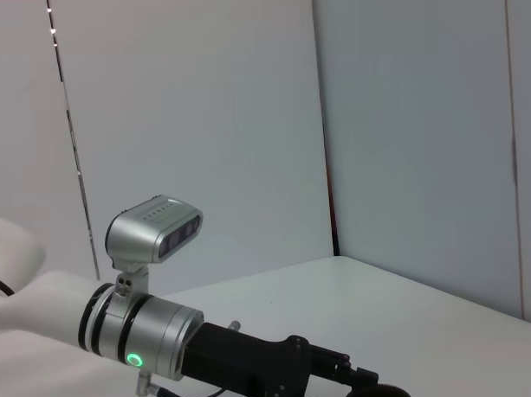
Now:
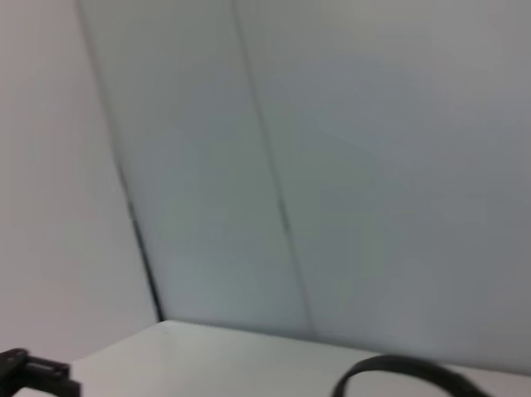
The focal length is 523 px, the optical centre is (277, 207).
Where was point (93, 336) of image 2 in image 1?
[269, 255]
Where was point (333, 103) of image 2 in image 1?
out of view
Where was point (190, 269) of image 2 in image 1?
[377, 207]
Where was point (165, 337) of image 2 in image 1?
[339, 273]
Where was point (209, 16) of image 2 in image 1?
out of view
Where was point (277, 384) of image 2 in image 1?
[471, 357]
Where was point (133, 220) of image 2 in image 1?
[326, 145]
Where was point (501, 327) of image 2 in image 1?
out of view
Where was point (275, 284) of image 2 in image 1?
[481, 243]
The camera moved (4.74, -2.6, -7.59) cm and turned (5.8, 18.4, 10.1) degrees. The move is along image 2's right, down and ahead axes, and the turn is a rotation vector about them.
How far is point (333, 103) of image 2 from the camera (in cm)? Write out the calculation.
Match in image 1: out of view, so can't triangulate
Depth by eye ≈ 59.6 cm
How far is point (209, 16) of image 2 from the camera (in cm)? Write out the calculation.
Match in image 1: out of view, so can't triangulate
Depth by eye ≈ 70.6 cm
